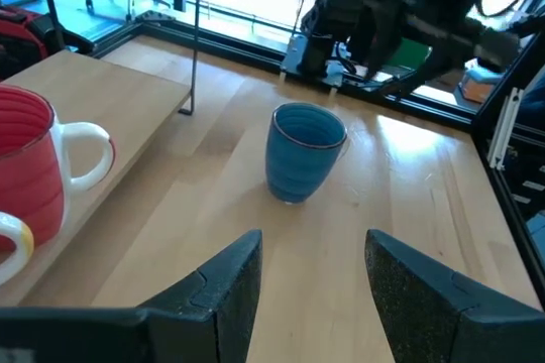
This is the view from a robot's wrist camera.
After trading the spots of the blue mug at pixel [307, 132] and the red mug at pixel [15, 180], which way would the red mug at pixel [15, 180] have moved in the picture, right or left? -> right
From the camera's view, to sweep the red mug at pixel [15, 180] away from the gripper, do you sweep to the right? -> no
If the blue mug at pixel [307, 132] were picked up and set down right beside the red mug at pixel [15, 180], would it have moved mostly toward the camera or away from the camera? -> toward the camera
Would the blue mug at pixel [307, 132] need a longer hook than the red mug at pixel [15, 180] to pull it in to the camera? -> yes
